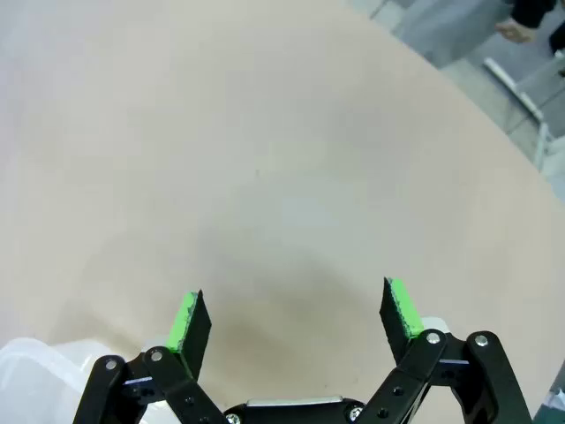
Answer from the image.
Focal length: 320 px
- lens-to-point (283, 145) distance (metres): 0.247
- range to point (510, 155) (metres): 0.281
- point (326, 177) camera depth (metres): 0.249
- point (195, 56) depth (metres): 0.246
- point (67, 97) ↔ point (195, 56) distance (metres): 0.124
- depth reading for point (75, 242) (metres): 0.220
